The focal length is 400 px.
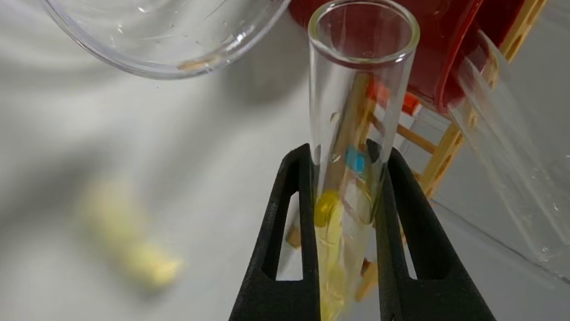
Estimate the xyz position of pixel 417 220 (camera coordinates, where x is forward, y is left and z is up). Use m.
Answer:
(0.111, -0.037, -0.017)

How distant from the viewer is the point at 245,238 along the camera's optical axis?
305 mm

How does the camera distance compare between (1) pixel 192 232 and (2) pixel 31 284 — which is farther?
(1) pixel 192 232

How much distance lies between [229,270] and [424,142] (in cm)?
18.2

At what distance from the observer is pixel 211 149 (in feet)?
0.71

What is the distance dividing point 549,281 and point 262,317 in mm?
474

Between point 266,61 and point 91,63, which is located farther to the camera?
point 266,61

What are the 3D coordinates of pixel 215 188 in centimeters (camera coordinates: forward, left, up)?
(23.7, 4.0, -1.6)

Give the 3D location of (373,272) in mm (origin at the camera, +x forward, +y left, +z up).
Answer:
(323, -72, -92)

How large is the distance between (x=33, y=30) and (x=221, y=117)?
96 millimetres

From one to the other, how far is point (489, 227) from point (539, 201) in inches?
14.96

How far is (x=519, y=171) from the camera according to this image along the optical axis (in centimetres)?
13.6

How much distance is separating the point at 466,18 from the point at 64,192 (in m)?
0.16

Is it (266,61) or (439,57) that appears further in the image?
(266,61)

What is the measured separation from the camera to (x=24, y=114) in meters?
0.13

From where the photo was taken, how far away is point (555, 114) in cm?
41.0

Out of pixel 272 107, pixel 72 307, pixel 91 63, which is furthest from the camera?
pixel 272 107

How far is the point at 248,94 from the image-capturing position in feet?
0.70

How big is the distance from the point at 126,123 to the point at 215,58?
58mm

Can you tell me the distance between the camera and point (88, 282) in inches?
7.64

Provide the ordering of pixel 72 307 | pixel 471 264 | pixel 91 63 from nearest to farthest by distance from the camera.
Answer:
pixel 91 63
pixel 72 307
pixel 471 264

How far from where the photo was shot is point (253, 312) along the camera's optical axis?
8.7 cm

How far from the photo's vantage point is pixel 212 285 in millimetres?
303
